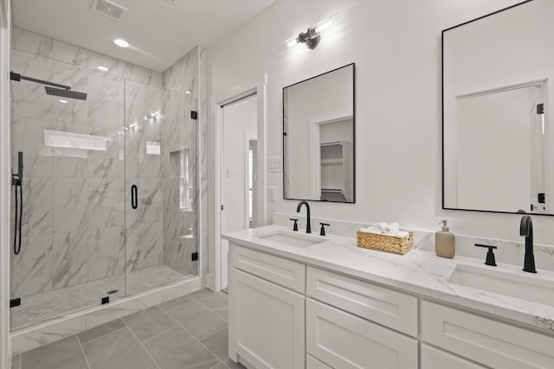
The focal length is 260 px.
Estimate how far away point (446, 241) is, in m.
1.239
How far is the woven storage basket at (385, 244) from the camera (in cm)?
133.9
